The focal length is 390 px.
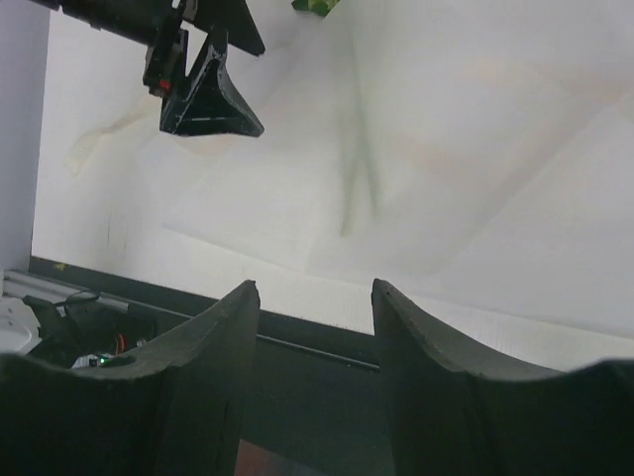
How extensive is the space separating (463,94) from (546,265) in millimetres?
177

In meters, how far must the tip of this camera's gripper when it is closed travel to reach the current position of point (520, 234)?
0.27

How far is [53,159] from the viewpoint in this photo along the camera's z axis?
65.9 centimetres

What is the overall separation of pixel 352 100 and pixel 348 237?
5.89 inches

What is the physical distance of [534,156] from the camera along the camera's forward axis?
34.3 centimetres

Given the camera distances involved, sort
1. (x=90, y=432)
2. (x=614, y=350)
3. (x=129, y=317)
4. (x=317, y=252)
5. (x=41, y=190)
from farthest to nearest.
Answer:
(x=41, y=190) > (x=129, y=317) > (x=317, y=252) > (x=614, y=350) > (x=90, y=432)

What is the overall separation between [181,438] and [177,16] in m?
0.27

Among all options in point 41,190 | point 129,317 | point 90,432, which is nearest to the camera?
point 90,432

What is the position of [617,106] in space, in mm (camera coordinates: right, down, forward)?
(248, -113, 317)

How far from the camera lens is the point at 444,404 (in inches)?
2.56

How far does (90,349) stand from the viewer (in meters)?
0.54

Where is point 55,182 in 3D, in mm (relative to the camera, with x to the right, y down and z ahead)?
(-451, -104, 658)

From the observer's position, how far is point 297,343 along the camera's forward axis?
45.1 centimetres

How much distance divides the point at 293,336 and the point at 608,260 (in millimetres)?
317

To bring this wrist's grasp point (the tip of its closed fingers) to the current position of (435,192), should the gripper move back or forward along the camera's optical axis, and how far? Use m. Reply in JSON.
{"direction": "forward", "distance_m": 0.232}

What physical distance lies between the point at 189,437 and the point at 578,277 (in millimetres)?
357

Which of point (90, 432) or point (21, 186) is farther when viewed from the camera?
point (21, 186)

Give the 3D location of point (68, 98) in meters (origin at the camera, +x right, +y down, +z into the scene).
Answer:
(-0.418, -0.242, 0.641)

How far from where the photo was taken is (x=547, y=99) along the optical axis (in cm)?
34.0

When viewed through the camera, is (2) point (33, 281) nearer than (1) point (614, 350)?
No

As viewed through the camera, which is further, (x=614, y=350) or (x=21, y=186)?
(x=21, y=186)

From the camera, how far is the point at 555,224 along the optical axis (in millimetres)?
336

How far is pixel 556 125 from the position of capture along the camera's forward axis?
0.34m

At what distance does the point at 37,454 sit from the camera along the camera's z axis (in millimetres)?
38

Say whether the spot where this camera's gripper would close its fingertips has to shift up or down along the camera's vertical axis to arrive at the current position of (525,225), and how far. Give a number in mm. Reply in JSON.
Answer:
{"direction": "up", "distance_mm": 34}

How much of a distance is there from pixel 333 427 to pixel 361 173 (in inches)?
11.09

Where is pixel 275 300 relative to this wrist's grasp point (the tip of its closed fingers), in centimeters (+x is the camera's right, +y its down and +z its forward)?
(-4.9, 5.1, 31.4)
